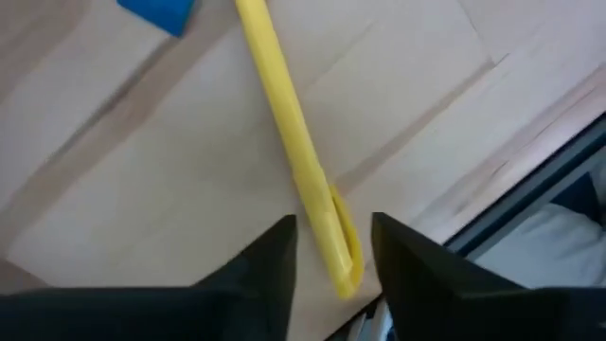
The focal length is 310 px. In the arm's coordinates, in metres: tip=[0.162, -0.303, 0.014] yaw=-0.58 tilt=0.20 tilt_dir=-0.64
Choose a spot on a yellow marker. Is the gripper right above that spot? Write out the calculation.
Yellow marker: pixel (263, 47)
Where the gripper would land: (326, 212)
Error right in the picture ≈ -0.021 m
Error up in the picture ≈ 0.059 m
Picture right, in the arm's axes = (cos(yaw), sin(yaw)) = (cos(-0.58), sin(-0.58)) = (0.836, -0.548)
Picture up, in the arm's axes = (-sin(yaw), cos(yaw)) = (0.548, 0.836)
Move = error right × picture right + error up × picture up = -0.021 × (0.836, -0.548) + 0.059 × (0.548, 0.836) = (0.015, 0.061) m
Target = tip + move = (0.162, -0.303) + (0.015, 0.061) = (0.177, -0.242) m
Length of the move = √(0.015² + 0.061²) = 0.063 m
Lined up (within 0.02 m)? 0.063 ≥ 0.02, so no
